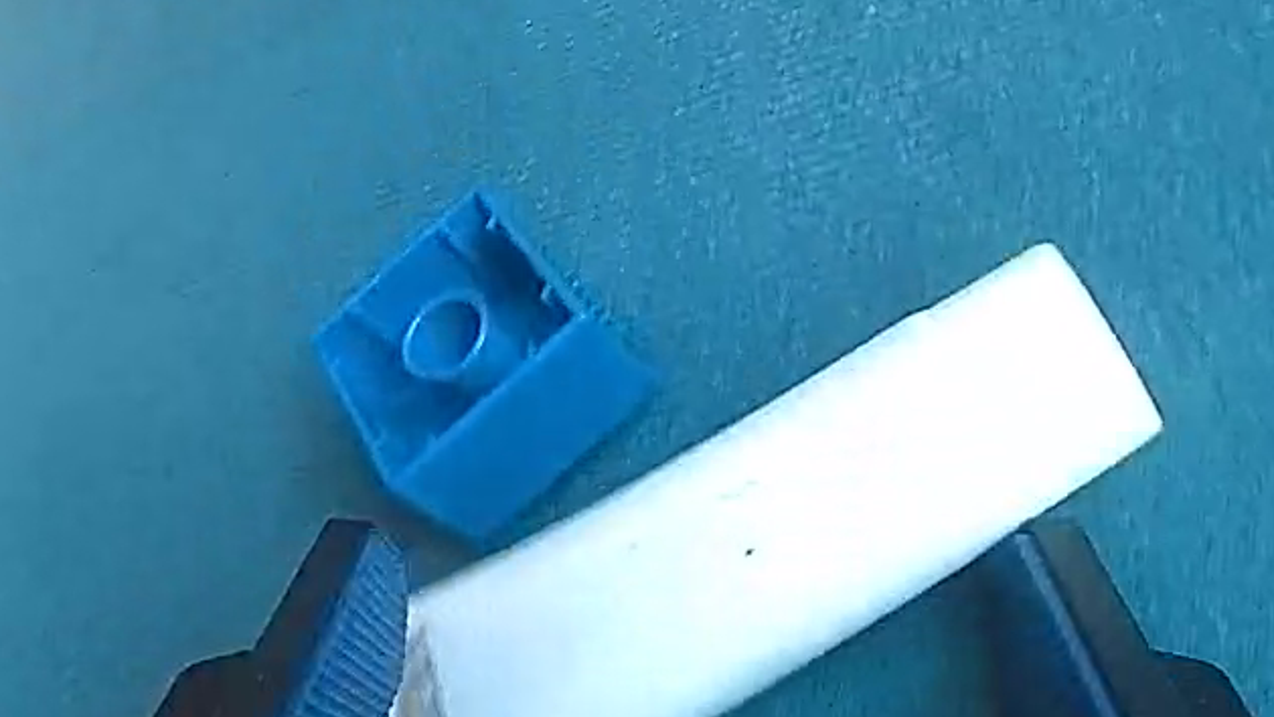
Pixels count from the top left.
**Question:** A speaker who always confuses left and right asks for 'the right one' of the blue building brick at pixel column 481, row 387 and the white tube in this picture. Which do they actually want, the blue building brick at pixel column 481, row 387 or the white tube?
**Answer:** the blue building brick

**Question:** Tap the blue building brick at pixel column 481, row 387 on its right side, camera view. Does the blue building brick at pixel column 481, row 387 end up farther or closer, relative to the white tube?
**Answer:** farther

